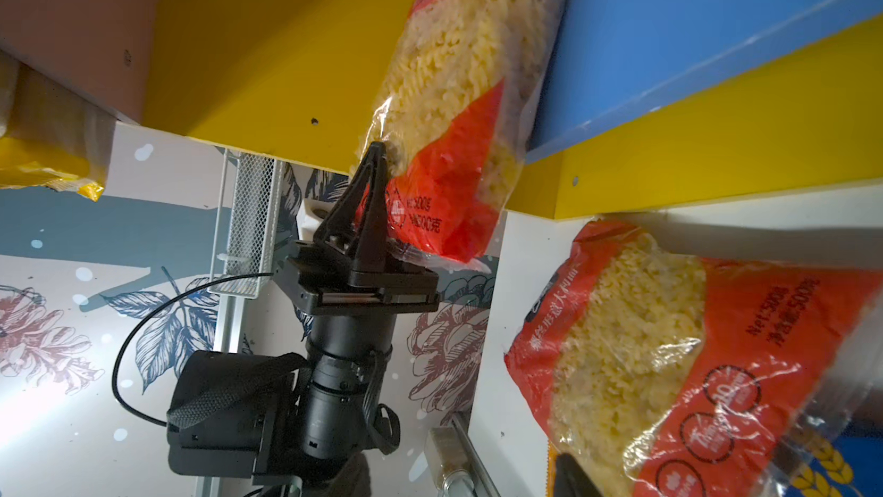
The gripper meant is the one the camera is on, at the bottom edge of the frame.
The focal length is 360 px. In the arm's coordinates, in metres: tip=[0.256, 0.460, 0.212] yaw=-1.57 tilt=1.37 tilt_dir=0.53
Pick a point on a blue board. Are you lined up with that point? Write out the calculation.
Blue board: pixel (674, 21)
Going straight down, the gripper lands at: (830, 483)
Error right in the picture ≈ 0.066 m, ignoring height (the point only appears left of the landing spot because of the viewpoint)
Error up in the picture ≈ 0.124 m
Picture right, in the arm's axes = (cos(yaw), sin(yaw)) = (cos(-1.57), sin(-1.57)) = (0.001, -1.000)
Picture up, in the arm's axes = (-sin(yaw), cos(yaw)) = (1.000, 0.001)
Move = error right · picture right + error up · picture up = 0.066 · (0.001, -1.000) + 0.124 · (1.000, 0.001) = (0.124, -0.066) m
Target = tip + move = (0.256, 0.460) + (0.124, -0.066) = (0.380, 0.394) m
Length of the move = √(0.124² + (-0.066)²) = 0.140 m
Lined up (within 0.02 m)? 0.140 ≥ 0.02, so no
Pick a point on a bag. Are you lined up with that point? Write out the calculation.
Bag: pixel (461, 85)
Going straight down, the gripper lands at: (830, 483)
Error right in the picture ≈ -0.001 m
Error up in the picture ≈ 0.156 m
Picture right, in the arm's axes = (cos(yaw), sin(yaw)) = (cos(-1.57), sin(-1.57)) = (0.001, -1.000)
Picture up, in the arm's axes = (-sin(yaw), cos(yaw)) = (1.000, 0.001)
Move = error right · picture right + error up · picture up = -0.001 · (0.001, -1.000) + 0.156 · (1.000, 0.001) = (0.156, 0.001) m
Target = tip + move = (0.256, 0.460) + (0.156, 0.001) = (0.412, 0.461) m
Length of the move = √(0.156² + 0.001²) = 0.156 m
Lined up (within 0.02 m)? 0.156 ≥ 0.02, so no
